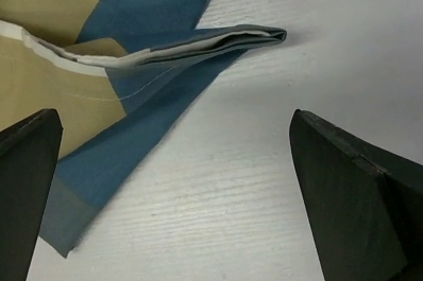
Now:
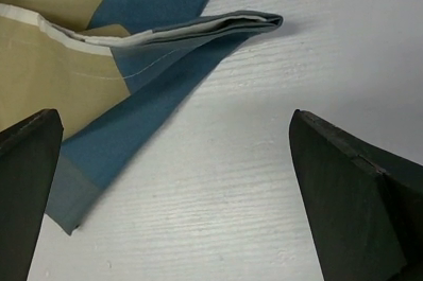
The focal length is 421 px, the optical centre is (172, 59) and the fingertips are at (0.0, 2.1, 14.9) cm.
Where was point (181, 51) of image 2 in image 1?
[179, 68]
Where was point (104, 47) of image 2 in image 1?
[98, 67]
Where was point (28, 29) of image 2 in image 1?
[11, 43]
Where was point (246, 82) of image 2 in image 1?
[246, 95]
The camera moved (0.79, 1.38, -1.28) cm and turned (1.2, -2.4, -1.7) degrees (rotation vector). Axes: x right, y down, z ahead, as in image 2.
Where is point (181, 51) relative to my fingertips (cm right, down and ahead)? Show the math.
Same point in image 1: (179, 68)
Lens distortion: small
Corrected for the turn = (179, 68) rotated by (-1.2, 2.4, 1.7) degrees = (196, 77)
Disparity in y = 77 - 51 = 26 px
Pixels from centre = 77 - 59 = 18 px
Depth = (focal length * move down - pixels from centre * move ahead) / disparity = (421 * 1.38 - 18 * (-1.28)) / 26 = (580.98 - (-23.04)) / 26 = 604.02 / 26 = 23.2 cm
Right of the camera = (x - centre x) * depth / focal length = (181 - 172) * 23.2 / 421 = 0.5 cm
Down from the camera = (y - centre y) * depth / focal length = (51 - 59) * 23.2 / 421 = -0.4 cm
From the fingertips = (right, down, depth) - fingertips = (0.5, -0.4, 23.2) - (0.0, 2.1, 14.9) = (0.5, -2.5, 8.3) cm
Would the fingertips close on that exact spot? no
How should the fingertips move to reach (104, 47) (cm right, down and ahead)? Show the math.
Same point in image 1: (98, 67)
Lens distortion: small
Corrected for the turn = (98, 67) rotated by (-1.2, 2.4, 1.7) degrees = (116, 74)
Disparity in y = 74 - 47 = 27 px
Pixels from centre = 74 - 59 = 15 px
Depth = (focal length * move down - pixels from centre * move ahead) / disparity = (421 * 1.38 - 15 * (-1.28)) / 27 = (580.98 - (-19.2)) / 27 = 600.18 / 27 = 22.2 cm
Right of the camera = (x - centre x) * depth / focal length = (104 - 172) * 22.2 / 421 = -3.6 cm
Down from the camera = (y - centre y) * depth / focal length = (47 - 59) * 22.2 / 421 = -0.6 cm
From the fingertips = (right, down, depth) - fingertips = (-3.6, -0.6, 22.2) - (0.0, 2.1, 14.9) = (-3.6, -2.7, 7.3) cm
Would the fingertips close on that exact spot? no
